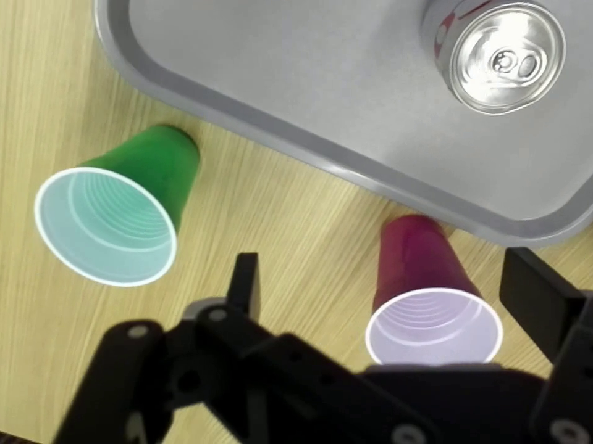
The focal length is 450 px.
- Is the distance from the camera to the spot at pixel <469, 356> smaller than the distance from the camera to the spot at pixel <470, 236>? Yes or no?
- Yes
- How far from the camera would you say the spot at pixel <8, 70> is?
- Its depth is about 14.3 inches.
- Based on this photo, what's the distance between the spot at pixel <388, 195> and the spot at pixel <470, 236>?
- I get 3.6 inches.
